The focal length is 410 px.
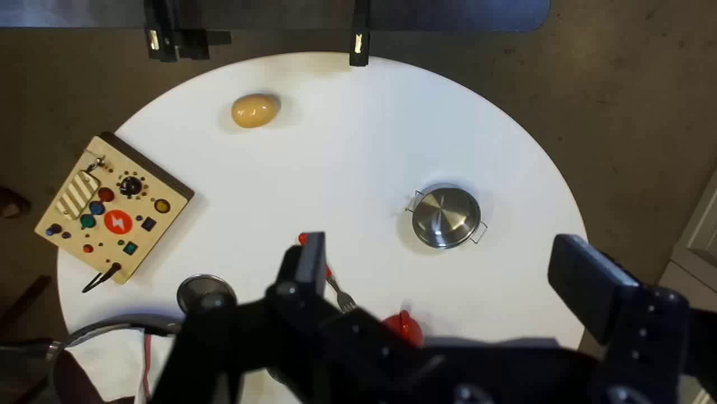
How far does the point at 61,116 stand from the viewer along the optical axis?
4.585 ft

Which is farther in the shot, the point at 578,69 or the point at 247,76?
the point at 578,69

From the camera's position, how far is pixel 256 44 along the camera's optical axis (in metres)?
1.221

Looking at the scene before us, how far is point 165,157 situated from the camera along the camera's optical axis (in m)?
0.602

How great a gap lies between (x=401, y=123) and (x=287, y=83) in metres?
0.167

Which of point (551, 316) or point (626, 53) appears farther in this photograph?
point (626, 53)

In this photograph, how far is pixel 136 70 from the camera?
1334 millimetres

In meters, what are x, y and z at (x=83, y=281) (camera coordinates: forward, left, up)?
(0.681, 0.453, -0.132)

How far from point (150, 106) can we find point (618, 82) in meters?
1.343

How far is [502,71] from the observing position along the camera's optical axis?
4.210ft

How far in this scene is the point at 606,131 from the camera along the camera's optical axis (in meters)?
1.353

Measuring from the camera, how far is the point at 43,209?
1535mm

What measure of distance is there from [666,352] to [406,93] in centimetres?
51.6

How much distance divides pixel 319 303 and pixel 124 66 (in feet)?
4.925

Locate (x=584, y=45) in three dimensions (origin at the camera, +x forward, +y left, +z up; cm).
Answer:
(124.9, -68.8, 47.7)

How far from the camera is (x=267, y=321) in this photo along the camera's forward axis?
0.367 ft

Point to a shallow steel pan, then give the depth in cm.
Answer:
[446,217], 61.3 cm

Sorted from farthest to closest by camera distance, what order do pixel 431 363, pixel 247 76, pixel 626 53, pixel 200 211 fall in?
pixel 626 53 → pixel 200 211 → pixel 247 76 → pixel 431 363

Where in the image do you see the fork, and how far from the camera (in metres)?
[343,297], 0.691 metres
